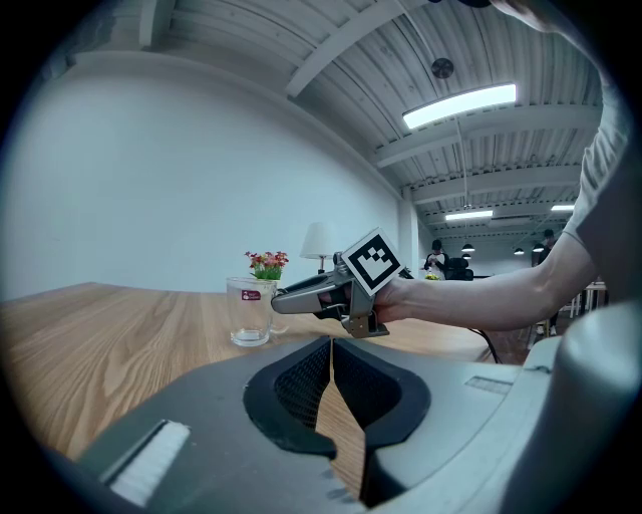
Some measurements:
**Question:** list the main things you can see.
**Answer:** there's a wooden table, a clear glass mug, some small flowers, a lamp, a hand-held gripper with a black and white marker, someone's arm, and ceiling lights.

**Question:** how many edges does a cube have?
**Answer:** a cube has 12 edges.

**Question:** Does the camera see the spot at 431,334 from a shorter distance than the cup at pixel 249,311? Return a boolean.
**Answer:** false

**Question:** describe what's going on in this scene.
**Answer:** someone is reaching over a wooden table with a hand-held gripper that has a square black and white marker on it, close to a clear glass mug. small flowers and a white-shaded lamp are nearby, with a plain wall behind them. the room stretches back under a ribbed ceiling with bright lights, and there are people in the background.

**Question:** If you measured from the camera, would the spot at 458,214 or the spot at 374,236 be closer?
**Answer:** the spot at 374,236

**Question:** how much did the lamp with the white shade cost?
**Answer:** i can't tell what the lamp cost from a photo.

